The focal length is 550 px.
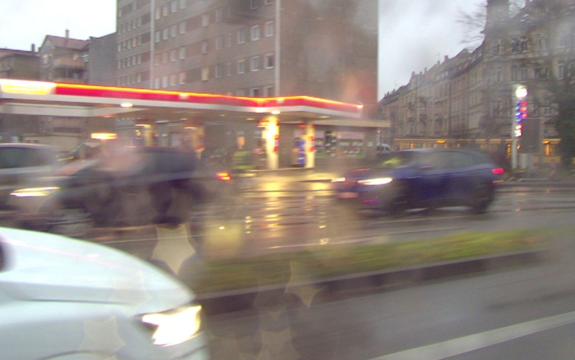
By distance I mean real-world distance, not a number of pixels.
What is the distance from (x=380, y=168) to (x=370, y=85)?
4323 cm

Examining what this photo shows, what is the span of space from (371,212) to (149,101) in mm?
19389

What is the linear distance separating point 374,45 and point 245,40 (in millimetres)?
51952

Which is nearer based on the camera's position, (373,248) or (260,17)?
(260,17)

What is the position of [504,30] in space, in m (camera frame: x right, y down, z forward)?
(28.33, -19.12, 75.32)

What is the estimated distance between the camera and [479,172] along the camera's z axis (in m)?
14.7

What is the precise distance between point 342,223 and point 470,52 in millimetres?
30054

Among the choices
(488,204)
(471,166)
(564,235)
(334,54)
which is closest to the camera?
(488,204)

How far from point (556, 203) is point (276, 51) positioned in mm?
24433

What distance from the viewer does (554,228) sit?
30.3 feet

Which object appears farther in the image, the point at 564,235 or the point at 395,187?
the point at 395,187

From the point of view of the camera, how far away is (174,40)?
61769 millimetres

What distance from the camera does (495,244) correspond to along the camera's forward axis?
7.86 metres

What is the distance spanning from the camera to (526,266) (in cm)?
768

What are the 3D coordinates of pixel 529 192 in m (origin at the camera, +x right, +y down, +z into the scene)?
(14.31, 0.65, 34.98)

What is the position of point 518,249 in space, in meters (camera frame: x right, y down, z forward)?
(3.03, 0.86, 7.80)

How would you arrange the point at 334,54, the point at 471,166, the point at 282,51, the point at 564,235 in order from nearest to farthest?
1. the point at 564,235
2. the point at 471,166
3. the point at 282,51
4. the point at 334,54

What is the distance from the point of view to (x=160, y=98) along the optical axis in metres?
30.0

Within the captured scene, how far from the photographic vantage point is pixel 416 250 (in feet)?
23.3

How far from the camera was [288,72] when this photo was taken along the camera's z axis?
160ft

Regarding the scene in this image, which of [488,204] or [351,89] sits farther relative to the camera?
[351,89]

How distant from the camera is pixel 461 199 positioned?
47.3 feet

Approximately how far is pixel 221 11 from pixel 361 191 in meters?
8.36
